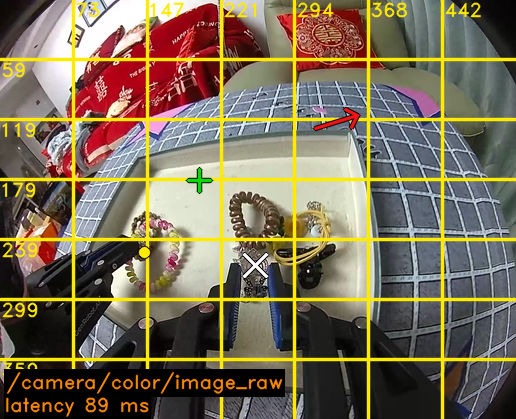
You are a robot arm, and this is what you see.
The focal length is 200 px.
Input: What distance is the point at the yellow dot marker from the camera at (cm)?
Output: 18.6
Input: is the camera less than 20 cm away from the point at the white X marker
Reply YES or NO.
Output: YES
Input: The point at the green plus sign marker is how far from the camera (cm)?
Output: 22.8
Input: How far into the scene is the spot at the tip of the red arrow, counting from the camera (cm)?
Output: 22.8
